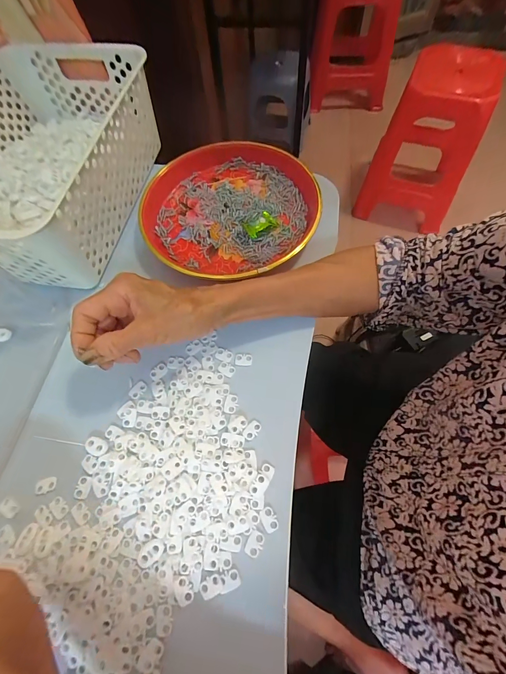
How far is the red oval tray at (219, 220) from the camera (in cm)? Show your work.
Endpoints: (139, 211), (321, 211)
Actual size: about 22.9 cm
Size in the image = 321 - 139 = 182 px
Focal length: about 310 px
Distance from the camera = focal length * actual size / size in the image = 310 * 22.9 / 182 = 39.0 cm
